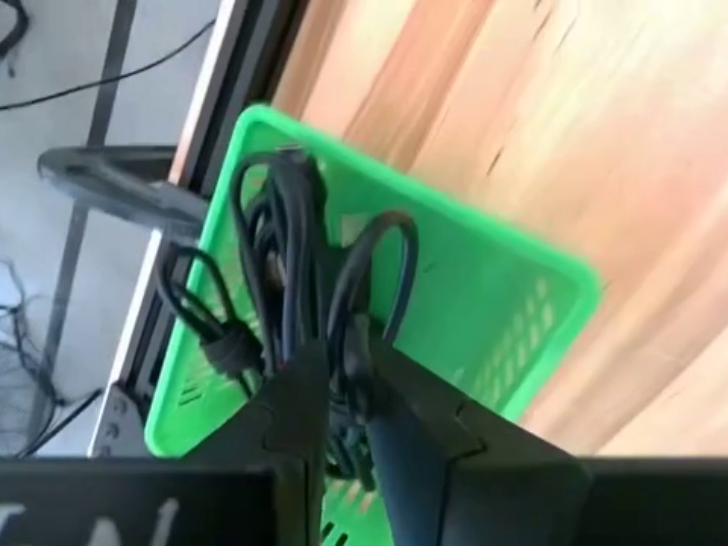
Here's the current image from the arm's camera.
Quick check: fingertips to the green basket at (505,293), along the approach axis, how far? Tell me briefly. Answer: 6.7 cm in the pointing direction.
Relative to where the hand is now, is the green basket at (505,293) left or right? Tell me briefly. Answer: Right, judging by the image.
